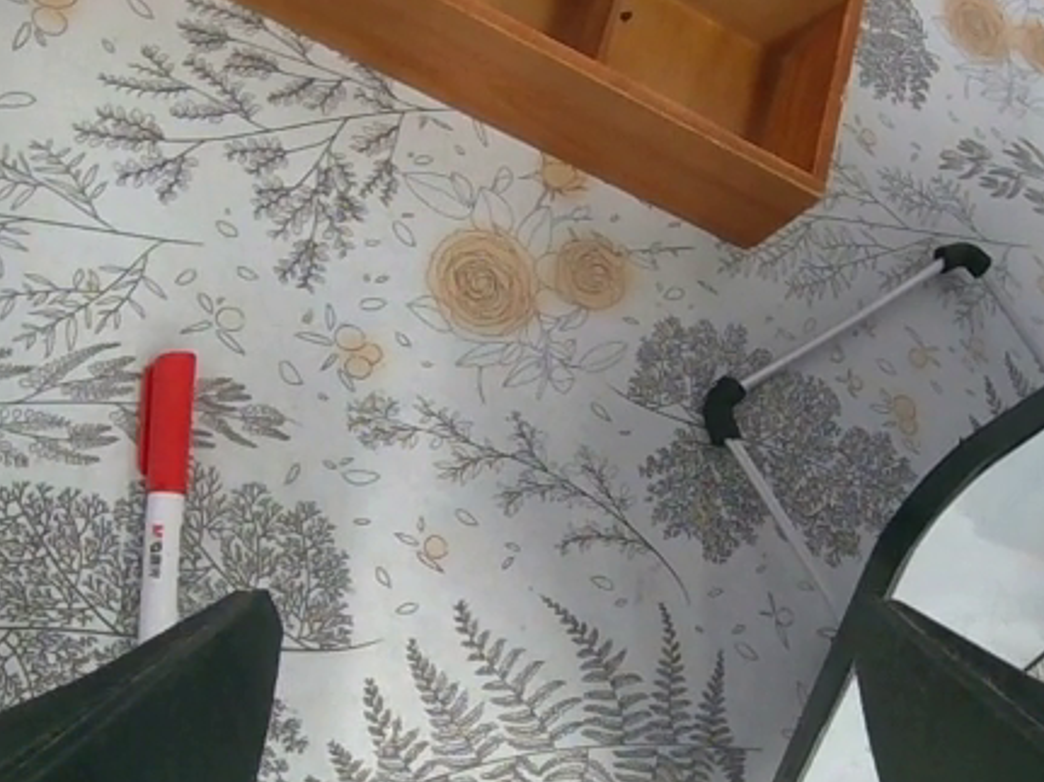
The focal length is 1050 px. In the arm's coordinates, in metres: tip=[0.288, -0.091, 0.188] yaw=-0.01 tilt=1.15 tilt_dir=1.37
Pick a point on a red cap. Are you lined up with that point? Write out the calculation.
Red cap: at (170, 376)
Where the gripper would land, going straight down: (342, 676)
Offset right in the image ≈ -0.057 m
Offset up in the image ≈ 0.082 m
Image right, in the arm's axes = (cos(yaw), sin(yaw)) = (cos(-0.01), sin(-0.01)) = (1.000, -0.010)
Image up, in the arm's axes = (-sin(yaw), cos(yaw)) = (0.010, 1.000)
Move = offset right × image right + offset up × image up = -0.057 × (1.000, -0.010) + 0.082 × (0.010, 1.000) = (-0.056, 0.083) m
Goal = tip + move = (0.288, -0.091) + (-0.056, 0.083) = (0.232, -0.008) m
Length of the move = √((-0.056)² + 0.083²) = 0.100 m
Lined up (within 0.02 m)? 0.100 ≥ 0.02, so no
